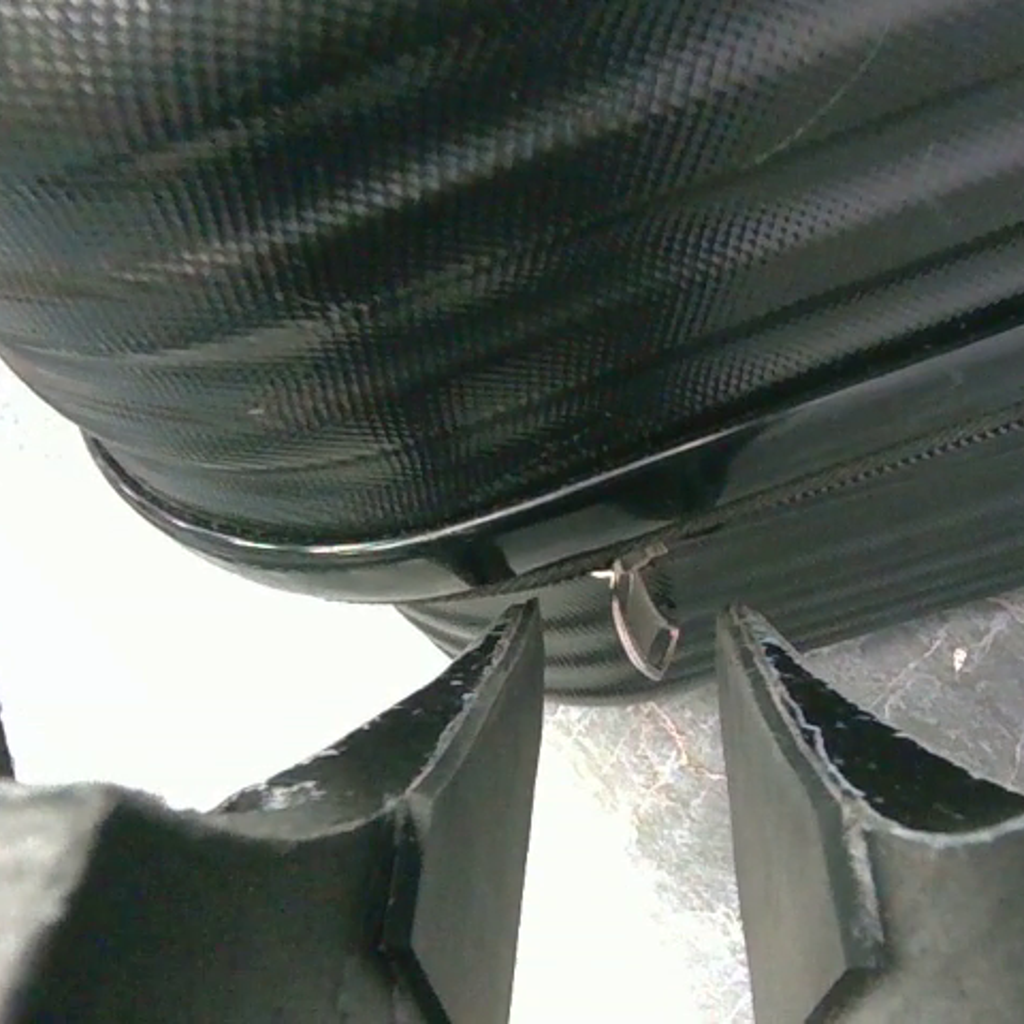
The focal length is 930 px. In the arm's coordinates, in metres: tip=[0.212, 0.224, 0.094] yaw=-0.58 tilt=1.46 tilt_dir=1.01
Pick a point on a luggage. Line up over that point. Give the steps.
Luggage: at (632, 310)
Spot straight below the gripper: (627, 618)
Gap right in the picture: about 0.012 m
Gap up in the picture: about 0.005 m
Picture right, in the arm's axes = (cos(yaw), sin(yaw)) = (cos(-0.58), sin(-0.58)) = (0.836, -0.548)
Picture up, in the arm's axes = (-sin(yaw), cos(yaw)) = (0.548, 0.836)
Move = gap right * picture right + gap up * picture up = 0.012 * (0.836, -0.548) + 0.005 * (0.548, 0.836) = (0.013, -0.002) m
Goal = tip + move = (0.212, 0.224) + (0.013, -0.002) = (0.225, 0.222) m
Distance to move = sqrt(0.013^2 + (-0.002)^2) = 0.013 m
Already lined up (within 0.02 m)? 0.013 < 0.02, so yes
